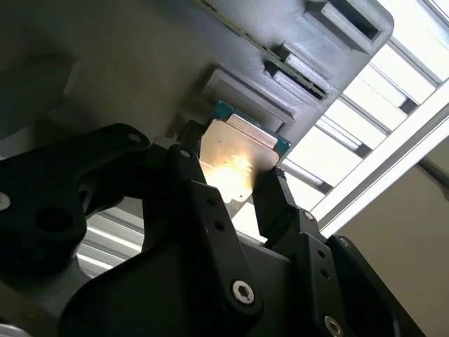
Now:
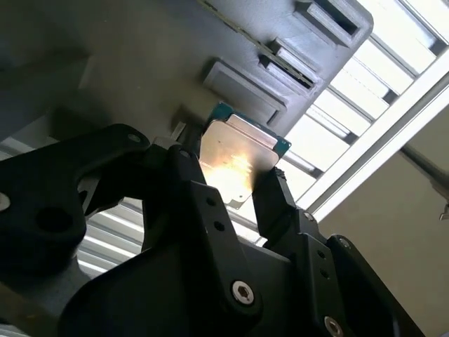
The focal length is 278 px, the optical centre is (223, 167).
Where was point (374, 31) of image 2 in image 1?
[394, 35]
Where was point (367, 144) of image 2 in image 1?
[382, 158]
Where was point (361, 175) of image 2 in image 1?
[374, 190]
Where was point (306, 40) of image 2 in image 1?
[317, 44]
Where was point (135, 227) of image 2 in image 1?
[128, 244]
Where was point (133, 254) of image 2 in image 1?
hidden
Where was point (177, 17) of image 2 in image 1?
[172, 18]
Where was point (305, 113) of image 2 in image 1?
[315, 124]
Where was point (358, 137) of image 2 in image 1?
[372, 150]
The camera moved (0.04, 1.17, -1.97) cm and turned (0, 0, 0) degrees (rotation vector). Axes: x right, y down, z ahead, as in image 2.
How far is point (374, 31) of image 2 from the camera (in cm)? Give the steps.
Match in image 1: (394, 35)
Lens distortion: small
Without the rotation = (394, 35) rotated by (0, 0, 0) degrees = (394, 35)
Disparity in x = 394 - 374 = 20 px
Pixels from centre = 394 - 223 = 171 px
Depth = (focal length * move right - pixels from centre * move ahead) / disparity = (278 * 0.04 - 171 * (-1.97)) / 20 = (11.12 - (-336.87)) / 20 = 347.99 / 20 = 17.4 cm
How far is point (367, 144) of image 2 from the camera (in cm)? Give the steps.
Match in image 1: (382, 158)
Lens distortion: small
Without the rotation = (382, 158) rotated by (0, 0, 0) degrees = (382, 158)
Disparity in x = 382 - 367 = 15 px
Pixels from centre = 382 - 223 = 159 px
Depth = (focal length * move right - pixels from centre * move ahead) / disparity = (278 * 0.04 - 159 * (-1.97)) / 15 = (11.12 - (-313.23)) / 15 = 324.35 / 15 = 21.6 cm
